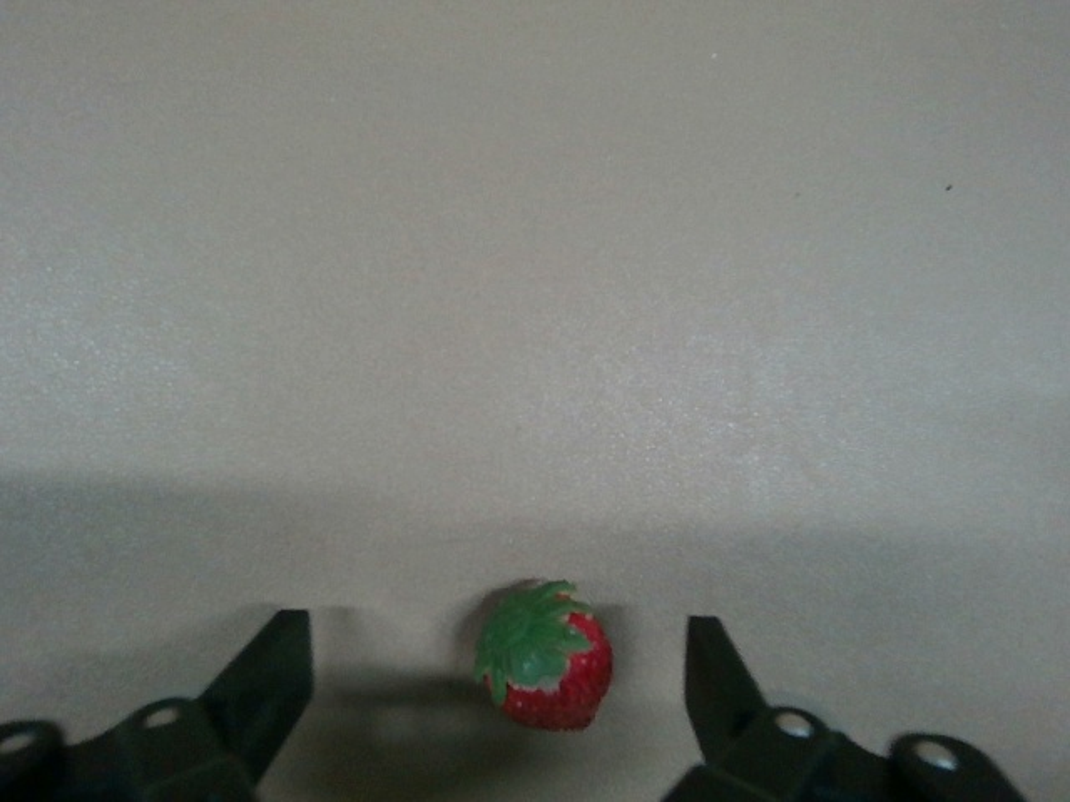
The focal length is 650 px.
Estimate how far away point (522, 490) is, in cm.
16.7
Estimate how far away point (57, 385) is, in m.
0.148
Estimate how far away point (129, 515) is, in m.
0.148
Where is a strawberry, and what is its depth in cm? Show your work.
Location: (544, 652)
Edges: (543, 583), (543, 727)
Size in the image = 727 − 583 = 144 px
Physical size ≈ 3.1 cm
Depth = focal length × physical size / size in the image = 650 × 3.1 / 144 = 14.0 cm
